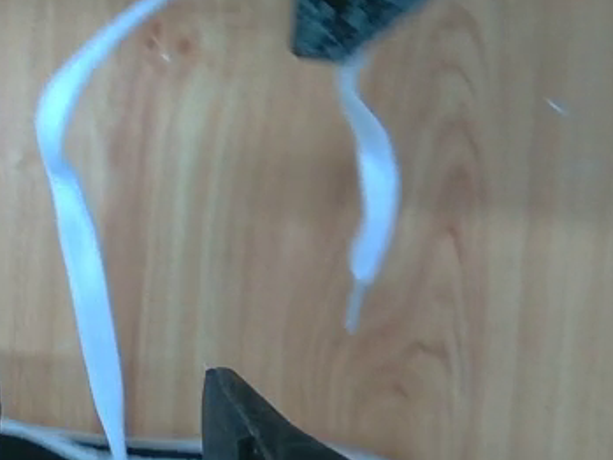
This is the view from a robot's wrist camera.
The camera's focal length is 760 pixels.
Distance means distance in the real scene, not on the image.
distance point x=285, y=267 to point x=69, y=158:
8cm
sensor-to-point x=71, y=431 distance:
23cm
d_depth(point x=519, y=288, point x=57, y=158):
4cm
